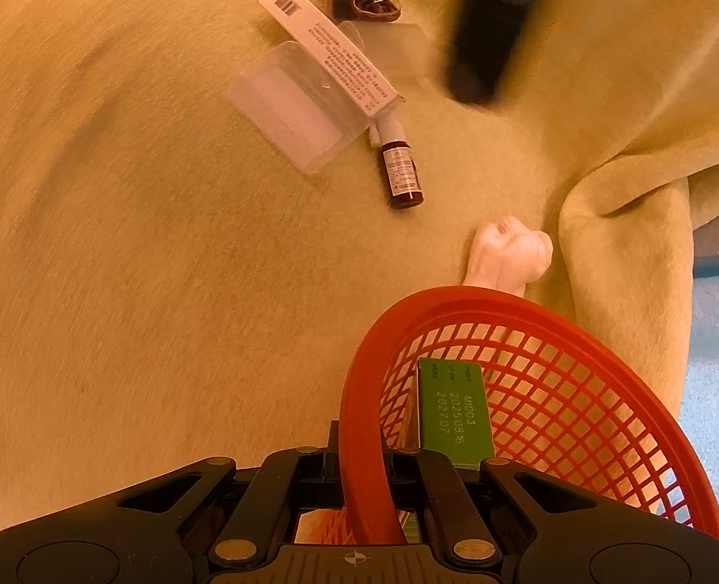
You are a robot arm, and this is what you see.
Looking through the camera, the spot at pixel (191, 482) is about 7.1 centimetres away.
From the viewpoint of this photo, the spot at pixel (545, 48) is 32.5 centimetres away.
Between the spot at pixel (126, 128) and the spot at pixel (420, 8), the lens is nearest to the spot at pixel (126, 128).
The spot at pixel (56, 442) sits 18.5 centimetres from the camera.
